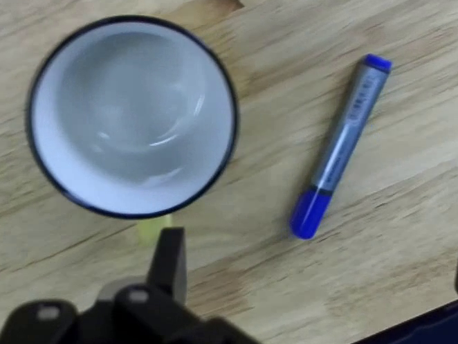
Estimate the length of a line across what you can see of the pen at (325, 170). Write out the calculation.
True size: about 12.8 cm
Endpoints: (295, 236), (378, 57)
Size in the image = sqrt((378 - 295)^2 + (236 - 57)^2) = 197 px
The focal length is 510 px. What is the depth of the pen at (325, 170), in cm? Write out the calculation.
Depth = focal length * true size / size in the image = 510 * 12.8 / 197 = 33.1 cm
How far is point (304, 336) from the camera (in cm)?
40.5
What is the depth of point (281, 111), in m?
0.330
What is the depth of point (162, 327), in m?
0.103
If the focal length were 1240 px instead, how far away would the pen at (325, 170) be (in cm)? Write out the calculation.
Depth = focal length * true size / size in the image = 1240 * 12.8 / 197 = 80.6 cm
